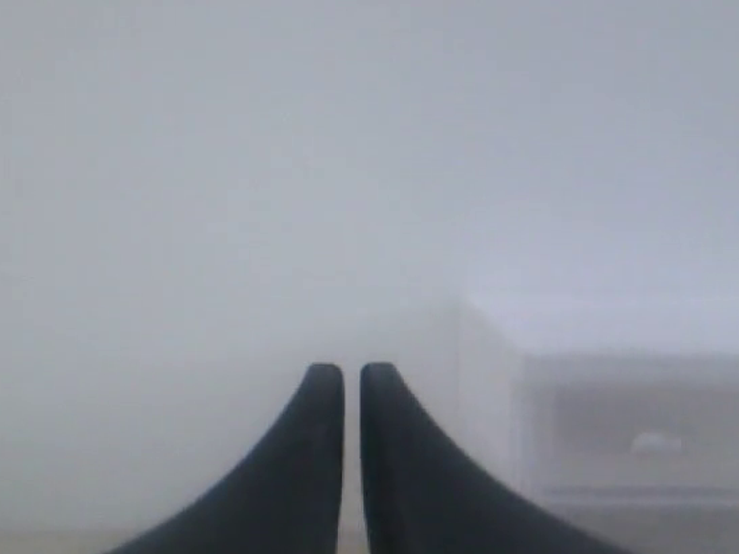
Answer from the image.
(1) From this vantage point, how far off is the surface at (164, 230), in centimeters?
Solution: 67.1 cm.
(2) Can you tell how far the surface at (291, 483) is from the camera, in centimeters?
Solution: 7.6 cm.
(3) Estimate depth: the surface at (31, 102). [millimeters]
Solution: 649 mm.
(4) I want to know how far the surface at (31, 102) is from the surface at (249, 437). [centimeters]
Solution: 40.4 cm.
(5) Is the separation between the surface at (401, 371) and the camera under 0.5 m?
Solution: Nope.
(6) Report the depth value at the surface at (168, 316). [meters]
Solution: 0.687 m.
